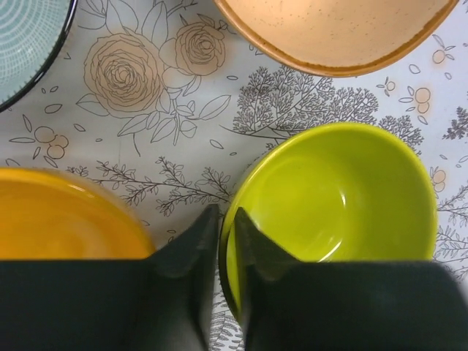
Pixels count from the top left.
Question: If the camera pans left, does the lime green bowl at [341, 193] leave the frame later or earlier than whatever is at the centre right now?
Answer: Earlier

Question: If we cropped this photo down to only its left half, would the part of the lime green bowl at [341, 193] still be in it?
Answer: No

